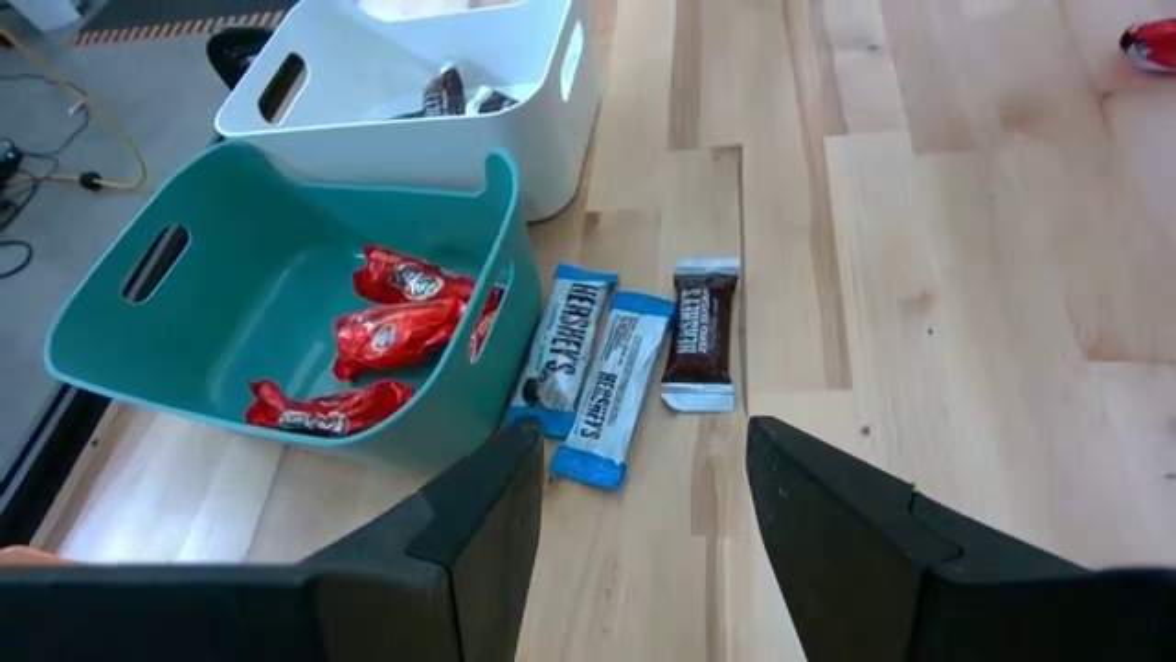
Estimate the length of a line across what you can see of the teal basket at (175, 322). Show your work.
Real size ≈ 21.0 cm
Opposite edges: (118, 237), (535, 325)
Apparent size = √((535 − 118)² + (325 − 237)²) = 426 px
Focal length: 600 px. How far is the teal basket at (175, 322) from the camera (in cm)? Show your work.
Depth = focal length × real size ÷ apparent size = 600 × 21.0 ÷ 426 = 29.6 cm
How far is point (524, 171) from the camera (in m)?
0.303
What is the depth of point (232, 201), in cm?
32.4
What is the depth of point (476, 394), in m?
0.241
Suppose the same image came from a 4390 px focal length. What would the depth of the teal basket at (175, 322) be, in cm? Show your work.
Depth = focal length × real size ÷ apparent size = 4390 × 21.0 ÷ 426 = 216.4 cm
